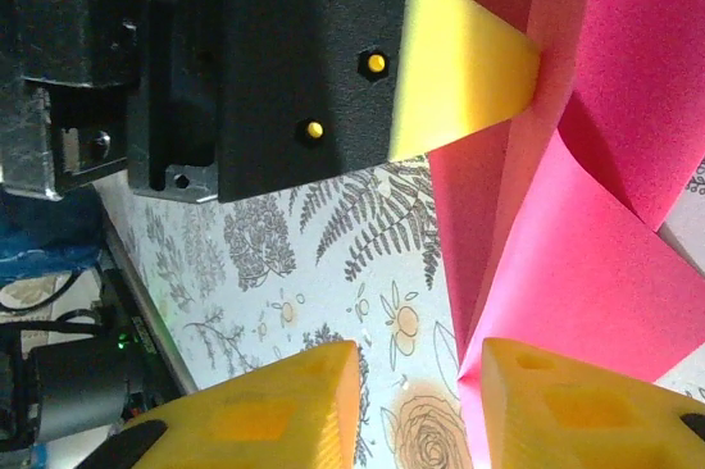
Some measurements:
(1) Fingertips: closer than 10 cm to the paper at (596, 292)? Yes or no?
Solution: Yes
